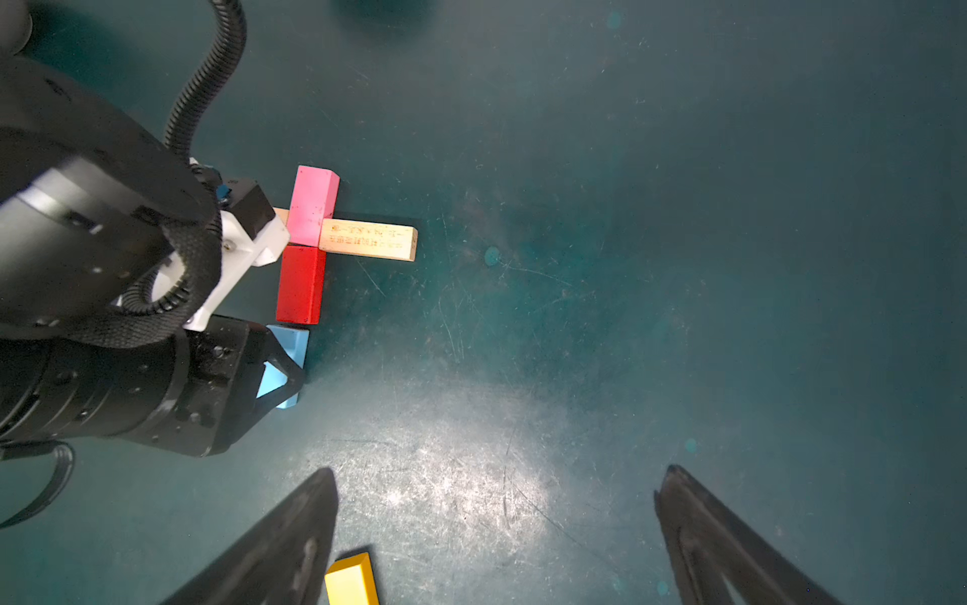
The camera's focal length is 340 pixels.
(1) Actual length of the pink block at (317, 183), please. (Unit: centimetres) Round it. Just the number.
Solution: 6
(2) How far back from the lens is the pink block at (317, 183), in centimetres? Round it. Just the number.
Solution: 28
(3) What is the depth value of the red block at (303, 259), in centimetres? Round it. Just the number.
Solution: 28
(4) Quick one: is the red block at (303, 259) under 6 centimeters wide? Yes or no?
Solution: Yes.
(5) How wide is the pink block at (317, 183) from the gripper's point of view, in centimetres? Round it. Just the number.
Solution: 3
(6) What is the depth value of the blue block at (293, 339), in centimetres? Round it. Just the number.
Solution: 28
